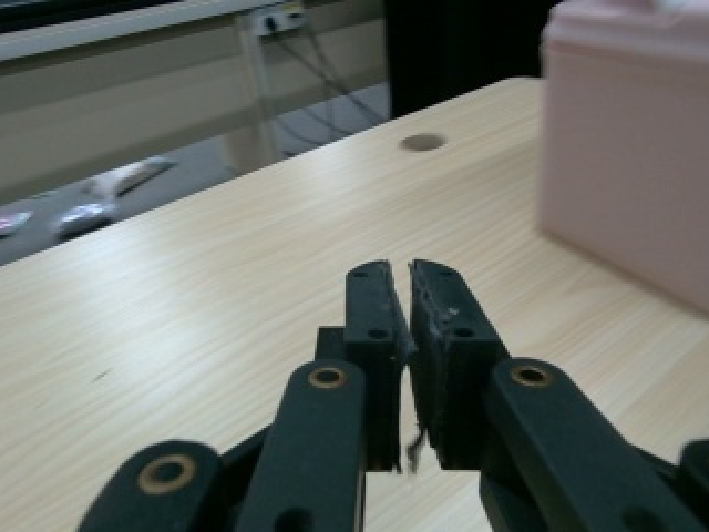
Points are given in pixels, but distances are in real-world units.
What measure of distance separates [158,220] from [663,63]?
1.294 feet

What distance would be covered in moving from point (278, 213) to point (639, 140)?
0.28m

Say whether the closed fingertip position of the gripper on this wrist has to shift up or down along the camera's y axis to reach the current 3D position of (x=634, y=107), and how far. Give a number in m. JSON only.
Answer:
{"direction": "up", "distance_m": 0.089}

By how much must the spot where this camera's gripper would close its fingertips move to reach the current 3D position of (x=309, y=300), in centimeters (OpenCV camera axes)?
(-4.1, 1.5, 20.2)

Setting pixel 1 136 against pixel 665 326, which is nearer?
pixel 665 326

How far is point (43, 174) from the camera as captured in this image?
1365 mm

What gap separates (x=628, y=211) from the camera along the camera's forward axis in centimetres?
27.2

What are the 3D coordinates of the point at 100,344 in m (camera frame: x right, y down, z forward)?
(-0.160, 0.050, 0.305)

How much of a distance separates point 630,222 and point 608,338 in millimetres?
70

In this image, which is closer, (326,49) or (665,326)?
(665,326)

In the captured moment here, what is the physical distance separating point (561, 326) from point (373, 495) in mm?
141

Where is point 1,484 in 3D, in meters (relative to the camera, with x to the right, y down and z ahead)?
(-0.167, 0.103, 0.228)

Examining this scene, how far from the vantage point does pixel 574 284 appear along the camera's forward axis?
0.30 m

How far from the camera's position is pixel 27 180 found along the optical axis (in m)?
1.35

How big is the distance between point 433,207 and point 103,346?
0.26 meters

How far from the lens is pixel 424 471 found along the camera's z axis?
20.8 cm

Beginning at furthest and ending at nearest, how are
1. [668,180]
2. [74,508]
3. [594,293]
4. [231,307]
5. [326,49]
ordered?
[326,49]
[231,307]
[594,293]
[668,180]
[74,508]

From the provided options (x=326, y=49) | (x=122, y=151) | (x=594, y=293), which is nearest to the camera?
(x=594, y=293)

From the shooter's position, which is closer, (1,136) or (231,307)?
(231,307)

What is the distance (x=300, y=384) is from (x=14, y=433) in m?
0.26

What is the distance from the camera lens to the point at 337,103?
1.74 m

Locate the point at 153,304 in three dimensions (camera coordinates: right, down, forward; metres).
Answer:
(-0.138, 0.027, 0.333)

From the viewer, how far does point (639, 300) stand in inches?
10.91

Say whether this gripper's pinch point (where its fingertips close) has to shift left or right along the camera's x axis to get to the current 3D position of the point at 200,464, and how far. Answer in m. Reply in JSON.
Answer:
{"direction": "left", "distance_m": 0.029}

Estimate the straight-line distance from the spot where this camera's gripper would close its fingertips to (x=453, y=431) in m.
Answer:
0.04

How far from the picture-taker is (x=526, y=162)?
0.44 m

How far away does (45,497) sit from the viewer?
220 millimetres
